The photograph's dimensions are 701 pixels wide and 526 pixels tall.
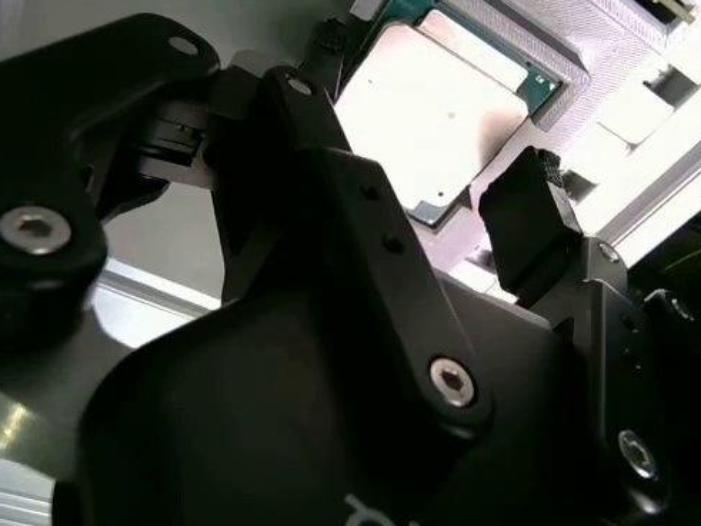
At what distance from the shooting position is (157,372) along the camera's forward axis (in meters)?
0.063

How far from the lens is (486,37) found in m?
0.129

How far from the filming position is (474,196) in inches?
6.35

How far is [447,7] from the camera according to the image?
4.90 inches

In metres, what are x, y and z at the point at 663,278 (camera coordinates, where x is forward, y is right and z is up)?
(1.309, 0.750, -0.037)

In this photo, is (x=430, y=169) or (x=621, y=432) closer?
(x=621, y=432)

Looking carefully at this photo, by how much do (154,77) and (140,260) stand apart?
0.388 ft

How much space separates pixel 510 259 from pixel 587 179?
0.054m

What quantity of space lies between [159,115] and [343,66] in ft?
0.177

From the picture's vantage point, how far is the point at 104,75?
0.291 ft

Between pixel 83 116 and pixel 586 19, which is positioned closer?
pixel 83 116

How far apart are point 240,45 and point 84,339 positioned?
0.098 m

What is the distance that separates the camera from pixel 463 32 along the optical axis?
126 mm

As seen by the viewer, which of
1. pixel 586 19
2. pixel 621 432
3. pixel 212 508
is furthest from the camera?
pixel 586 19

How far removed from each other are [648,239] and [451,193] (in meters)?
0.081

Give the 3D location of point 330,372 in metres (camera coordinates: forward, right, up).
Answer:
(0.073, -0.002, -0.014)

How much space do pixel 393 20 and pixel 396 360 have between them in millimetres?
87

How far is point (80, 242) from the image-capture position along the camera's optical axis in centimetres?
6.5

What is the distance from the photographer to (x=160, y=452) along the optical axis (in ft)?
0.189

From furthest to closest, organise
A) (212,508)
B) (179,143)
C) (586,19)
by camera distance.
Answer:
1. (586,19)
2. (179,143)
3. (212,508)

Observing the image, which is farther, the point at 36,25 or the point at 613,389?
the point at 36,25

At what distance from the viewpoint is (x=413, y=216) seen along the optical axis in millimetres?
166

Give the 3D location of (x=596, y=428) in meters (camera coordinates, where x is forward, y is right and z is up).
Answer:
(0.077, 0.034, -0.023)
